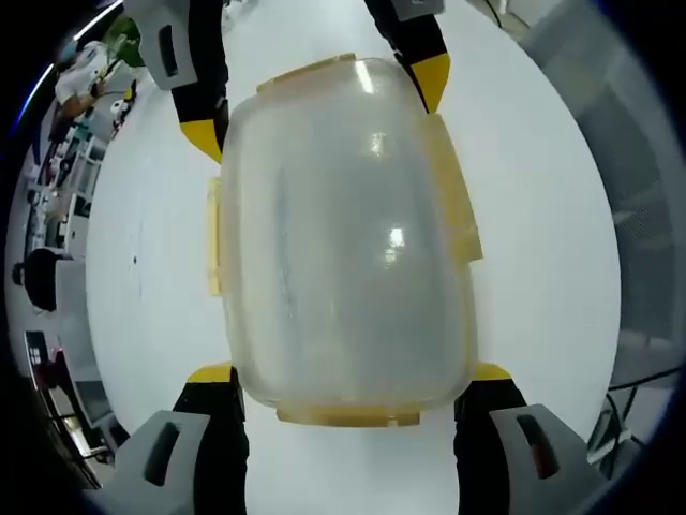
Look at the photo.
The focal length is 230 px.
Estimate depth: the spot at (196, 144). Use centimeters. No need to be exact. about 9 cm
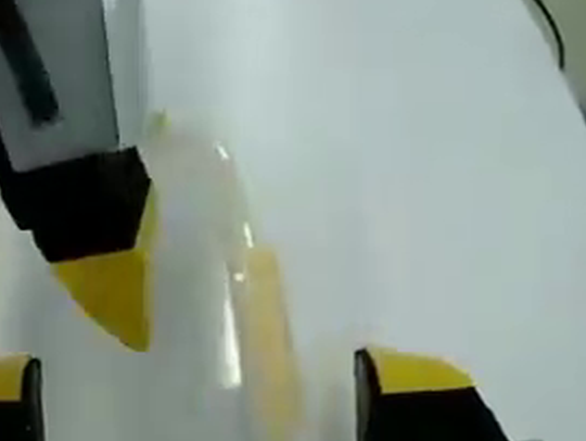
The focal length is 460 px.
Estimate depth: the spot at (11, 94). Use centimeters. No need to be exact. about 6 cm
